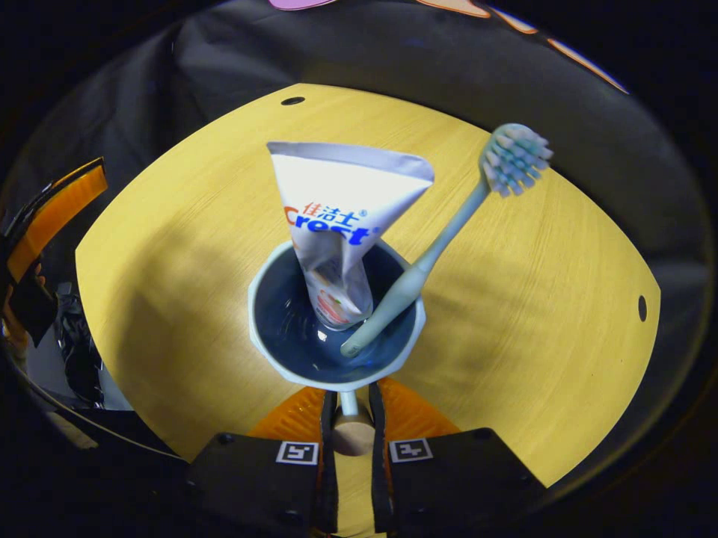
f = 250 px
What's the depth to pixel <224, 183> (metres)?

Seen from the camera, pixel <224, 183> lies at a depth of 0.280 m.

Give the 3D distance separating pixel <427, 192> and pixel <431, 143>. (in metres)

The distance from pixel <427, 192> to pixel <431, 143> is 0.118 m.

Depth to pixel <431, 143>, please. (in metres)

The depth of pixel <431, 143> is 0.298 m.

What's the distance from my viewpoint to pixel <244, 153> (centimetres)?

The range from the camera to pixel <244, 153> is 30.4 cm.

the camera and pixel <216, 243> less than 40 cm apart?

Yes

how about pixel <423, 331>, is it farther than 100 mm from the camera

Yes

